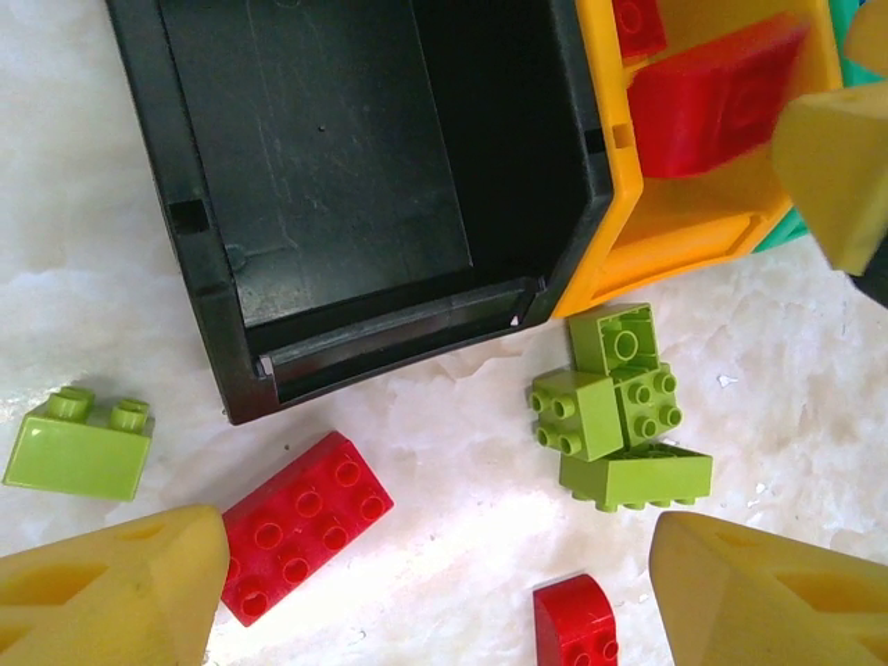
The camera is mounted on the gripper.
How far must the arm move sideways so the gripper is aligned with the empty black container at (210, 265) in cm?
5.0 cm to the left
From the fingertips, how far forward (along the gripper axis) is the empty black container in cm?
4.3 cm
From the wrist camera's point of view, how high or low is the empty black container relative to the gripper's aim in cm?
3.4 cm up
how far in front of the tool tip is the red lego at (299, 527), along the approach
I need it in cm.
7.0 cm
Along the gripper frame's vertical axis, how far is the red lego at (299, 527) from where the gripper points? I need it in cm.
6.9 cm down
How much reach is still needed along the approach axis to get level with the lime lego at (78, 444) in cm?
5.0 cm
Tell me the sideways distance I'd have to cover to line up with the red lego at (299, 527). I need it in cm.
4.8 cm to the left
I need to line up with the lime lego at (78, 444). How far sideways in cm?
9.9 cm to the left
